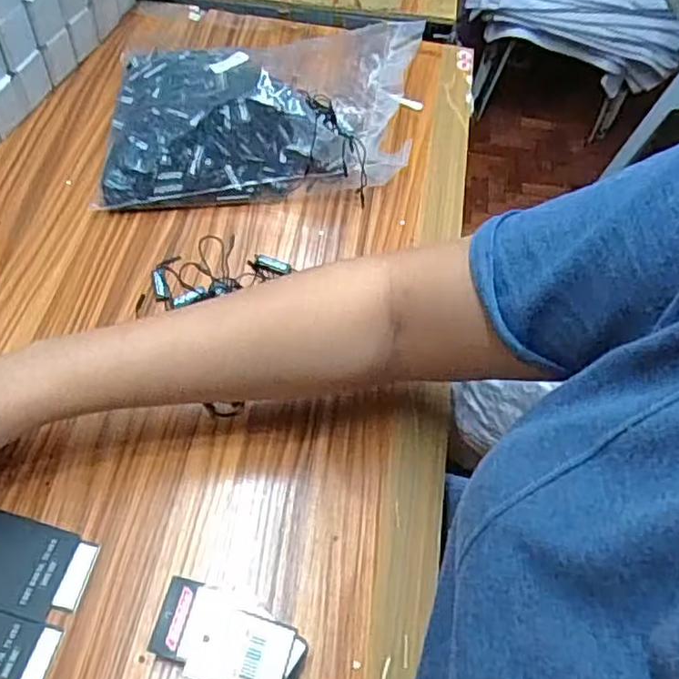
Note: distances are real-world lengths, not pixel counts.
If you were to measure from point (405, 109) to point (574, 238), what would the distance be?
392 millimetres

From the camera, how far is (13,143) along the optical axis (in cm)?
54.3

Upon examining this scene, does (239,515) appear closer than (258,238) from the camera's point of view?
Yes

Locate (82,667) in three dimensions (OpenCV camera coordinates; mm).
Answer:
(-138, 175, 354)

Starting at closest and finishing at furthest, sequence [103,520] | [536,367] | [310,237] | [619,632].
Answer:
1. [619,632]
2. [536,367]
3. [103,520]
4. [310,237]

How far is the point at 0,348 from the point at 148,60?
28.0 cm

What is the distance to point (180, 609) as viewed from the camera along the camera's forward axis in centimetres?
35.2

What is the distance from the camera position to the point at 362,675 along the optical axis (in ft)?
1.20

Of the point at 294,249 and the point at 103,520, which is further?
the point at 294,249

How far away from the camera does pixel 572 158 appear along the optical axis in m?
1.95

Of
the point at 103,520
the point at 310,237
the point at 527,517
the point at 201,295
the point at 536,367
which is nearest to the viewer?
the point at 527,517

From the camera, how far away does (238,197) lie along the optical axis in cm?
52.8

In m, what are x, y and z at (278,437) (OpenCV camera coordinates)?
(-0.041, 0.064, 0.433)

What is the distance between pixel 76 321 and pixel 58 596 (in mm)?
189

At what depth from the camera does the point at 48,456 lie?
0.41 meters

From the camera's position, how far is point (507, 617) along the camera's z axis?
0.25 m

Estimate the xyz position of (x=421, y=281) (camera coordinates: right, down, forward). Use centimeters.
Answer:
(4.2, -3.0, 33.7)

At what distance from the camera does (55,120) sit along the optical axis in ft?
1.85

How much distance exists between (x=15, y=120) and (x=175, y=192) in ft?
0.57

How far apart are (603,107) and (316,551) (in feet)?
6.12

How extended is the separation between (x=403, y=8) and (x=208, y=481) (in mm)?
538

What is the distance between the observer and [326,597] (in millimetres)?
383
